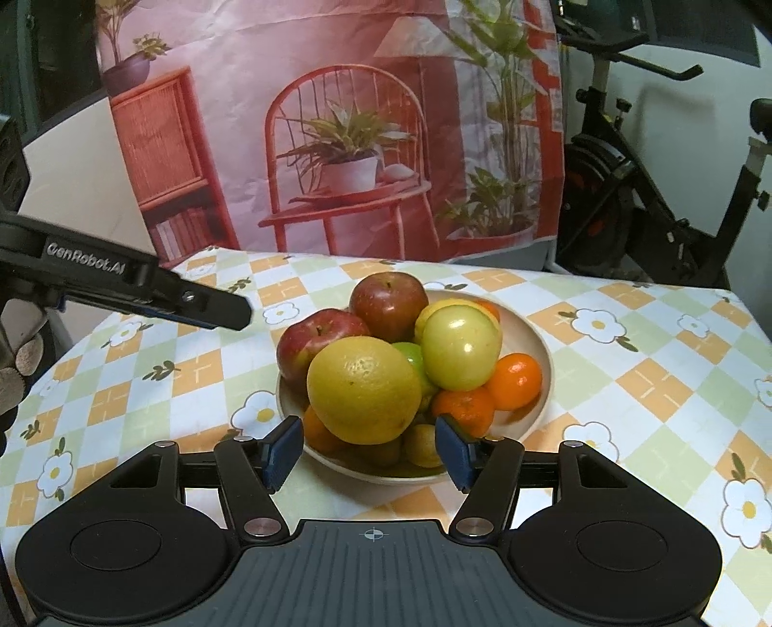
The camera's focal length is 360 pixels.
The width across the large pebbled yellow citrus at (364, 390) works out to 6 cm.
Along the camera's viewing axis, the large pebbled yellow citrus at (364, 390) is 17 cm out.
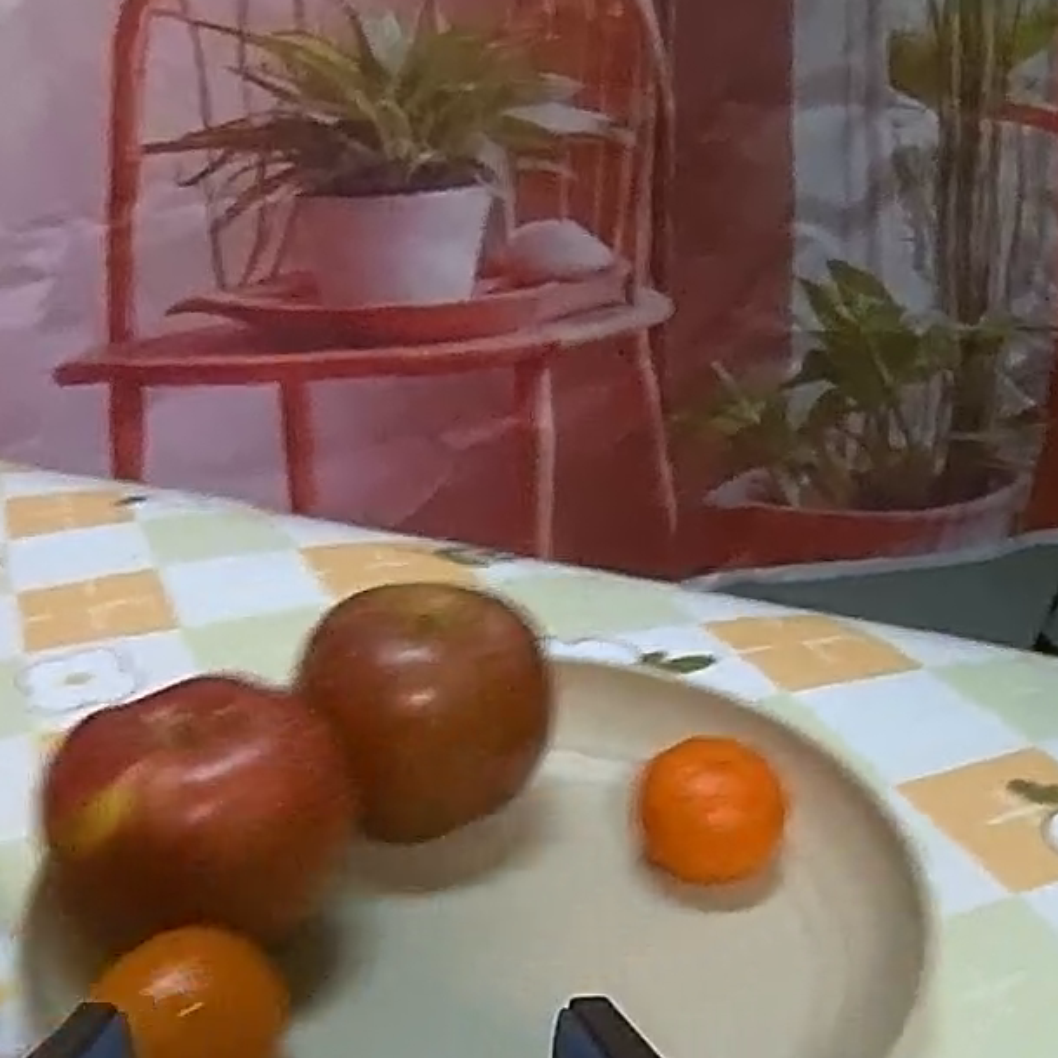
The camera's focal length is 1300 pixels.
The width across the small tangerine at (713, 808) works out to 3 cm.
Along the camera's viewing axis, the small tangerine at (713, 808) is 29 cm out.
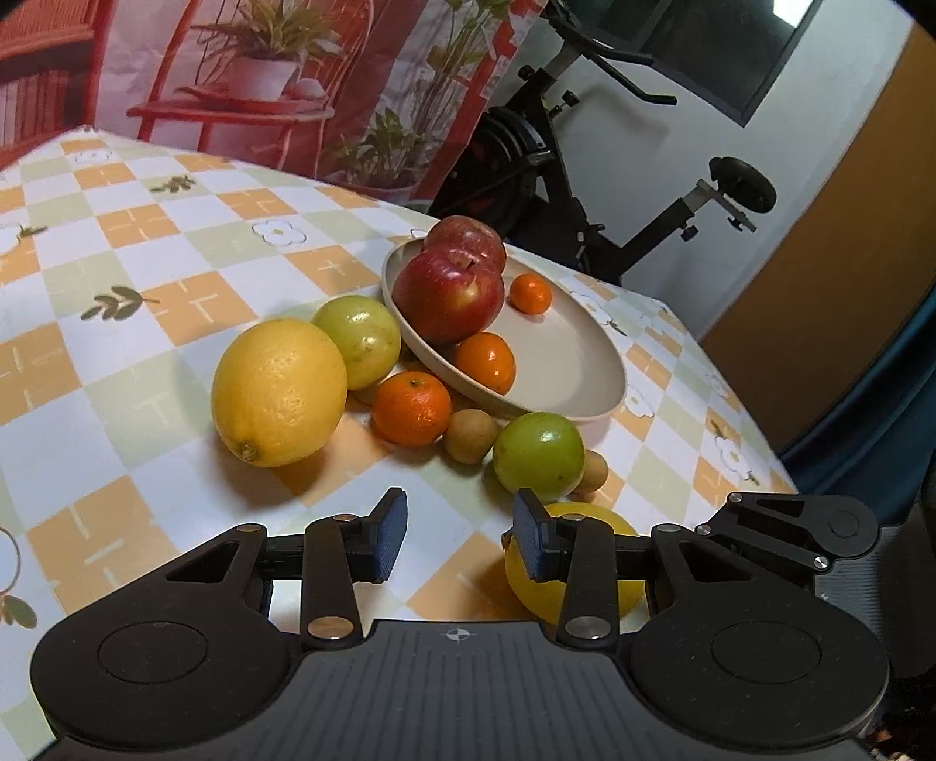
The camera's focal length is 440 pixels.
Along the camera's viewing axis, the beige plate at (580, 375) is 33 cm out.
